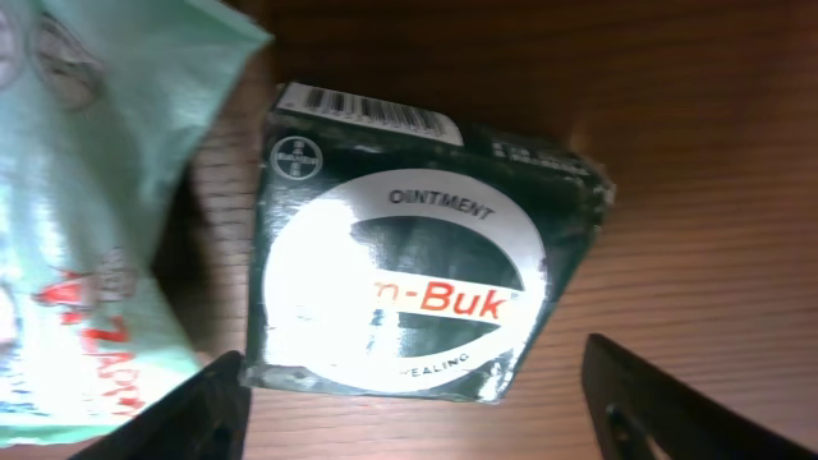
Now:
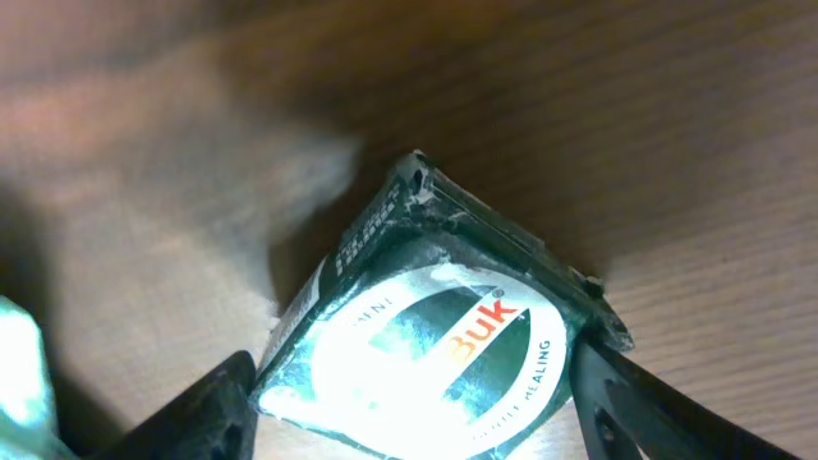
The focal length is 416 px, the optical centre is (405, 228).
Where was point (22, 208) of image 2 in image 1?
out of view
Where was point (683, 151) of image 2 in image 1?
out of view
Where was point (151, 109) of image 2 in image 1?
out of view
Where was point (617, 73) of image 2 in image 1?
out of view
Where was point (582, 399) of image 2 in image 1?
on the gripper
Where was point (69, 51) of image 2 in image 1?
out of view
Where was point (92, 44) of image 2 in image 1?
out of view
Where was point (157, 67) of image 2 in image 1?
out of view
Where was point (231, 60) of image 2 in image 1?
out of view
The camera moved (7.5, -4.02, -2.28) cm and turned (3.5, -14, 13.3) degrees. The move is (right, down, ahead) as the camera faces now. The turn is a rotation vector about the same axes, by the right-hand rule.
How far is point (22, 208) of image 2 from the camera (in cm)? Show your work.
Match in image 1: out of view, so can't triangulate
Depth ≈ 10.0 cm
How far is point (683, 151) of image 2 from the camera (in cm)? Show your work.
Match in image 1: out of view, so can't triangulate
Depth ≈ 8.9 cm
